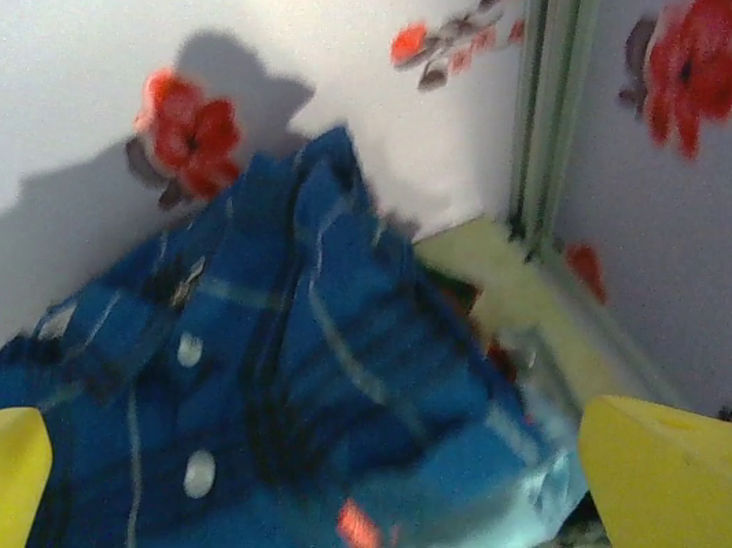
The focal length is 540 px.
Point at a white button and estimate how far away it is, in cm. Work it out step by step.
Pixel: (199, 466)
Edge pixels: (199, 451), (199, 497)
Apparent size = 497 - 451 = 46 px
Real size ≈ 1.8 cm
Depth = focal length * real size / apparent size = 540 * 1.8 / 46 = 21.1 cm
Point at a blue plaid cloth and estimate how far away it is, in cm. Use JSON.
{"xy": [273, 345], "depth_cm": 25.3}
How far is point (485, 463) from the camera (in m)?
0.194
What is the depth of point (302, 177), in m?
0.286
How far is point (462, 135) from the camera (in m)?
0.466
